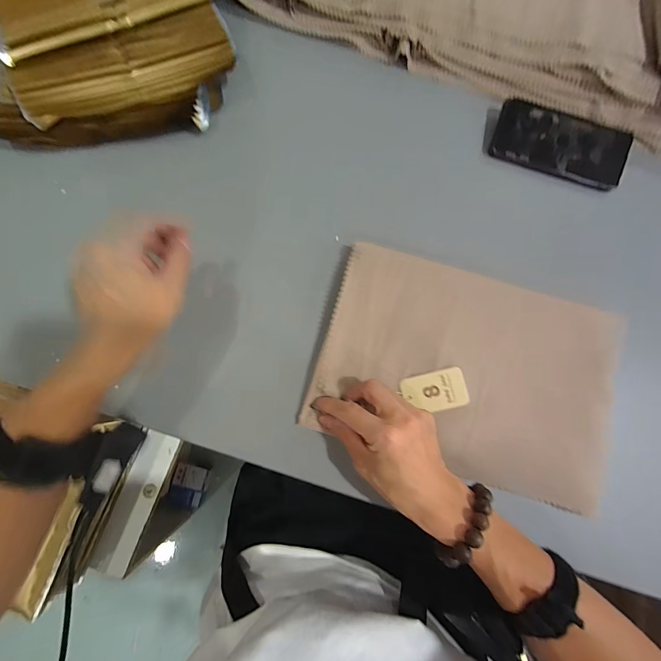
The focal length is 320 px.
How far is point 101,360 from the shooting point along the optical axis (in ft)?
0.819

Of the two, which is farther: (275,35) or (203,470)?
(203,470)

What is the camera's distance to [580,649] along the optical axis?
0.807 ft

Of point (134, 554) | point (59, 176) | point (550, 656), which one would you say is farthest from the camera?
point (134, 554)

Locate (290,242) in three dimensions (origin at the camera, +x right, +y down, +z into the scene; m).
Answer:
(-0.053, -0.117, 0.424)

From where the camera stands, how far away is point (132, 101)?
0.381 meters

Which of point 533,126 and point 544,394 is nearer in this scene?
point 544,394

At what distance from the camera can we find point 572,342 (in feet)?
1.081

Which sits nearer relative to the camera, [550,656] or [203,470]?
[550,656]

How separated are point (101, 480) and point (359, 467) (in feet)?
0.724

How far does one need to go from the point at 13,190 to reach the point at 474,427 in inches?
23.27

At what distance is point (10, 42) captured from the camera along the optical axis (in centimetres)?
33.7

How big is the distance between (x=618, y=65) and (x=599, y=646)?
60.0cm

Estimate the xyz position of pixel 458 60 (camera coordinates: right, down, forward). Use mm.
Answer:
(165, -349, 416)

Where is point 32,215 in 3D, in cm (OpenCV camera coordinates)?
(-35.5, -13.7, 38.3)

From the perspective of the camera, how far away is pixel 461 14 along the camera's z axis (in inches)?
15.72

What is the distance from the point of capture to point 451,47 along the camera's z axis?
41.1 centimetres

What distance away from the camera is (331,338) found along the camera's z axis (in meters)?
0.346

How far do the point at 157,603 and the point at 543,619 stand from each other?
1.073 meters

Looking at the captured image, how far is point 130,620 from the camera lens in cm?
87.0

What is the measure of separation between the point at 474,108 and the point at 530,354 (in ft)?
1.082

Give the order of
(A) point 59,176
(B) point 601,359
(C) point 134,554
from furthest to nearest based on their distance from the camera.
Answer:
(C) point 134,554
(A) point 59,176
(B) point 601,359

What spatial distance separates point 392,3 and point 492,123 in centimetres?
19.2
